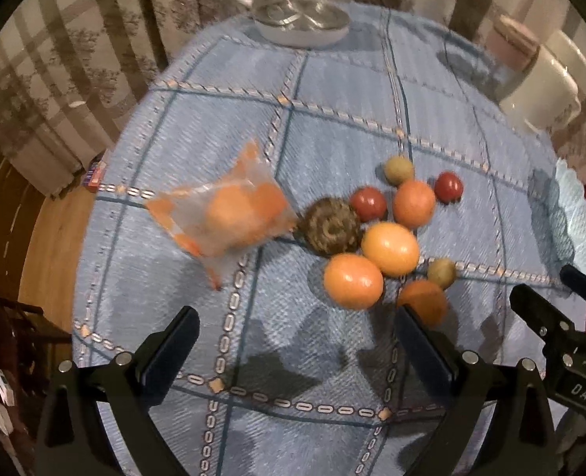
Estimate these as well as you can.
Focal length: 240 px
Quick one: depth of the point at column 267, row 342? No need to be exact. Depth: 15cm.
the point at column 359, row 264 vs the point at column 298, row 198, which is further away The point at column 298, row 198 is farther.
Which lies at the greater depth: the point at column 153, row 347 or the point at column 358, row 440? The point at column 358, row 440, by depth.
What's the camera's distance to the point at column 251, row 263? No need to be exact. I'd say 17cm.
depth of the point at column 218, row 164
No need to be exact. 19cm, roughly.
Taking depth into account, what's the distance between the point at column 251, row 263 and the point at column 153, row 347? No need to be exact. My estimate is 10cm.
